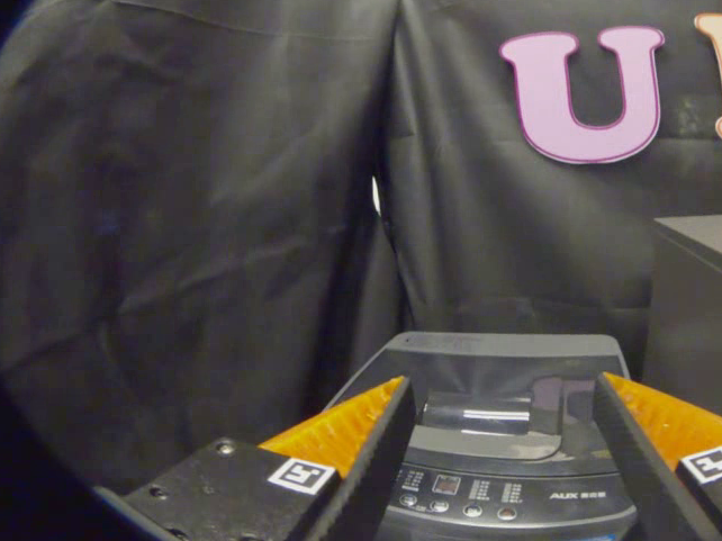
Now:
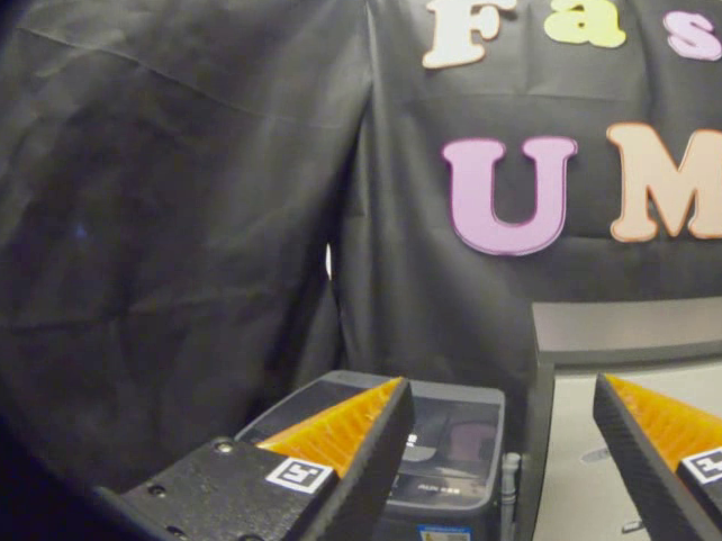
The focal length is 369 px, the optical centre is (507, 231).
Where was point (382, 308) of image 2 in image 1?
[451, 246]
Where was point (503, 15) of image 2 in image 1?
out of view
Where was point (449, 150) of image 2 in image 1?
[508, 48]
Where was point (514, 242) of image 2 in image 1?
[602, 148]
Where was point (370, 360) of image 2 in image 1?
[440, 312]
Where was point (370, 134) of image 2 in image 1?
[407, 44]
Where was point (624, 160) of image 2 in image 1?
[719, 51]
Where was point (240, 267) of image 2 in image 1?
[263, 218]
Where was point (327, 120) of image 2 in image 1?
[354, 33]
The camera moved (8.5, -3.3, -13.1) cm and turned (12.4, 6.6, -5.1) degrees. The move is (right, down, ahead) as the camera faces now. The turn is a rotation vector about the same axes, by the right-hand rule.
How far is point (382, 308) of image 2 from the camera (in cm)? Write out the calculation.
Match in image 1: (451, 246)
Lens distortion: too large to triangulate
Estimated depth ≈ 72.7 cm
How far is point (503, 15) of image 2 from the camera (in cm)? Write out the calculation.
Match in image 1: out of view, so can't triangulate
Estimated depth ≈ 83.6 cm
